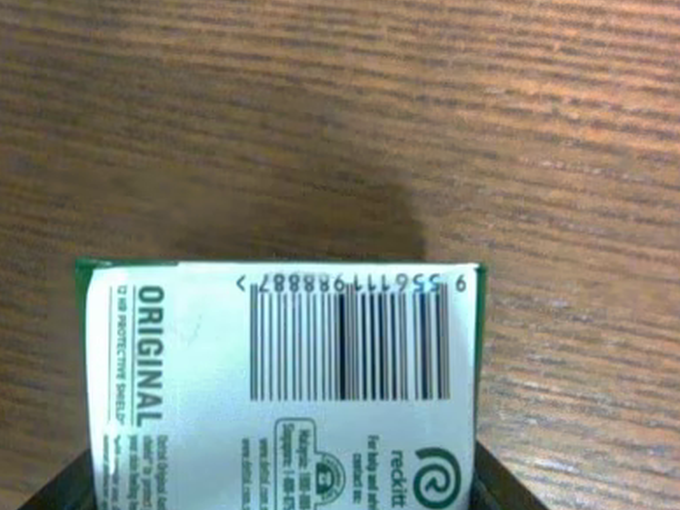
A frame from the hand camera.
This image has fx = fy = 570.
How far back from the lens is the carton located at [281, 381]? 7.2 centimeters.
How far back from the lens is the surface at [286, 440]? 7.2 centimeters.
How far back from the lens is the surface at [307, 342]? 7.3 centimeters.
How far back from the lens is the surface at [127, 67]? 10.4 centimeters.
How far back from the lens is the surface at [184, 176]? 10.3 centimeters.
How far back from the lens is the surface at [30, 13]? 10.2 centimeters.
